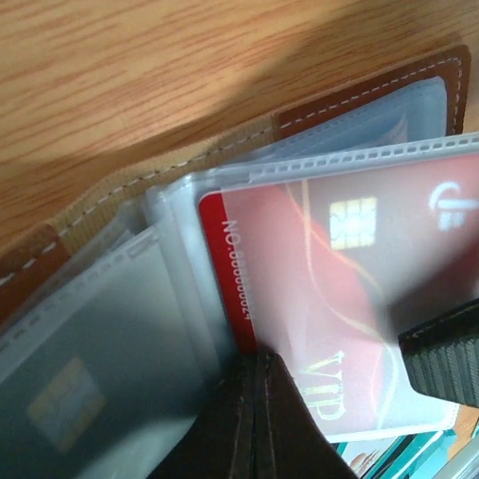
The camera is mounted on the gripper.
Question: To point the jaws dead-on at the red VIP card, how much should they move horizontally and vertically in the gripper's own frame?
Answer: 0.6 inches to the right / 1.3 inches up.

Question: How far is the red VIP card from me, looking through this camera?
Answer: 3.0 inches.

